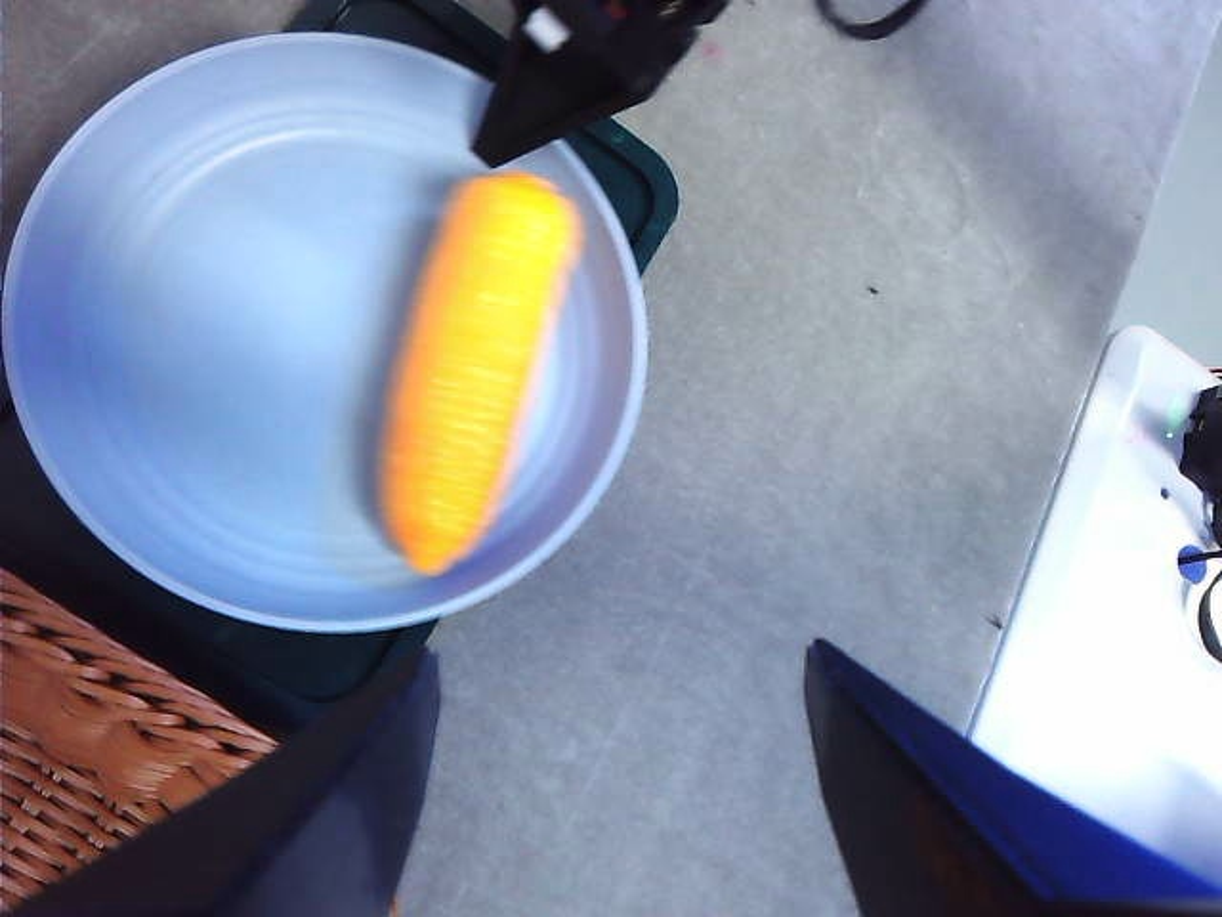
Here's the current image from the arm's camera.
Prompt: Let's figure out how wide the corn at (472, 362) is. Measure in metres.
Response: Probably around 0.048 metres.

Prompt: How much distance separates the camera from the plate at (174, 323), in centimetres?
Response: It's about 30.6 centimetres away.

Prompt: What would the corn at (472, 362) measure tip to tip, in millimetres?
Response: close to 145 millimetres

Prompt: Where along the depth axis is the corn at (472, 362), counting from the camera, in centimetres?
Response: Roughly 29.2 centimetres from the viewpoint.

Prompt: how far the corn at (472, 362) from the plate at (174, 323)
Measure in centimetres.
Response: Straight line: 10.9 centimetres.

